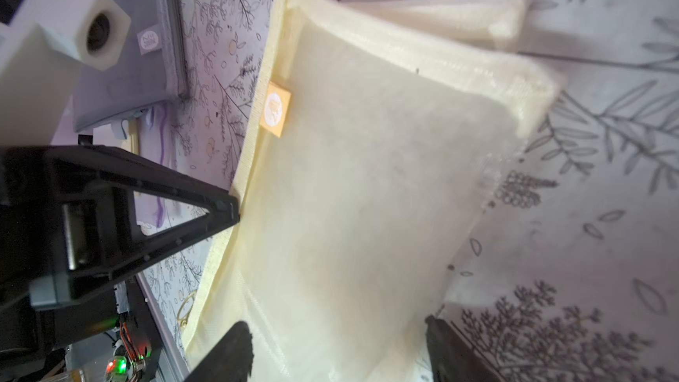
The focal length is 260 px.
Q1. how do i move the hand so it points straight at the small orange label, left/right and up/down
A: 1 inch left, 3 inches up
B: 1 inch right, 3 inches up
C: 1 inch left, 3 inches down
D: 1 inch right, 3 inches down
A1. A: 1 inch left, 3 inches up

Q2. How far away from the viewer does the small orange label sit?
A: 10 inches
B: 20 inches
C: 5 inches
A2. C: 5 inches

